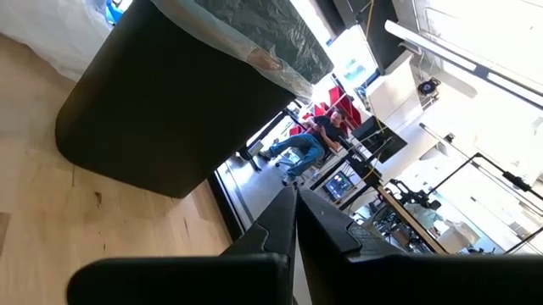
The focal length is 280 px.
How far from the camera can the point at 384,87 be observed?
430.7 cm

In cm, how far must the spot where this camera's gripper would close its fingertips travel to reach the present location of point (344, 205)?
358.4

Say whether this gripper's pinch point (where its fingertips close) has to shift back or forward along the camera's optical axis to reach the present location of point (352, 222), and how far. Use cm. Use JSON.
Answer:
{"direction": "back", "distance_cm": 3.5}

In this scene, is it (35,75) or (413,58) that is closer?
(35,75)

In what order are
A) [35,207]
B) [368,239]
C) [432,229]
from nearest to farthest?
[368,239]
[35,207]
[432,229]

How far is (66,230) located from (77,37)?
11.65 inches

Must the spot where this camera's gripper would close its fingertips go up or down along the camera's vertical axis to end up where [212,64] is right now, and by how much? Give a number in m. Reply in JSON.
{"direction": "up", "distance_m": 0.108}

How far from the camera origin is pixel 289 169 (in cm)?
394.3

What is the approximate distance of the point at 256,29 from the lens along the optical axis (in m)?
0.256

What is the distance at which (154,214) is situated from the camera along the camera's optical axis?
33.4 centimetres

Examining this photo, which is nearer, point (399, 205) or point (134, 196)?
point (134, 196)

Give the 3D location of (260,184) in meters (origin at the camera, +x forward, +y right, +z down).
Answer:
(3.068, -0.110, 0.345)

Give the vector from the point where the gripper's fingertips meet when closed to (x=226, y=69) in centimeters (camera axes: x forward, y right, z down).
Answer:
(17.3, -5.6, -10.5)

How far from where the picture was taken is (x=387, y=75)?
4284 millimetres

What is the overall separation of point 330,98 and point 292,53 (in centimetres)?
410.1

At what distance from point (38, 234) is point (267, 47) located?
0.253 m

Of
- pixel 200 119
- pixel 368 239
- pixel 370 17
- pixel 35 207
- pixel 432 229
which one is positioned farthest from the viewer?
pixel 370 17

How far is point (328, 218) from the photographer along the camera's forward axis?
0.076 m

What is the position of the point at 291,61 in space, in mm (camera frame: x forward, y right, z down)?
(290, 22, -97)

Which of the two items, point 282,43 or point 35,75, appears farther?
point 35,75

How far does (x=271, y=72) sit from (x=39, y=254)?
0.831ft

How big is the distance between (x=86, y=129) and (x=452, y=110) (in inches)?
187.55

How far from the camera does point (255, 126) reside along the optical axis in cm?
35.3

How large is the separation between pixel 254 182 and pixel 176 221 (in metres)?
2.604

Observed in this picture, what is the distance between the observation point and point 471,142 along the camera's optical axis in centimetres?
379.5

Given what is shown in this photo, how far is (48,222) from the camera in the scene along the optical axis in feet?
0.753

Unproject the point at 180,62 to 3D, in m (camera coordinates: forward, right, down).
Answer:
(0.269, -0.089, -0.090)
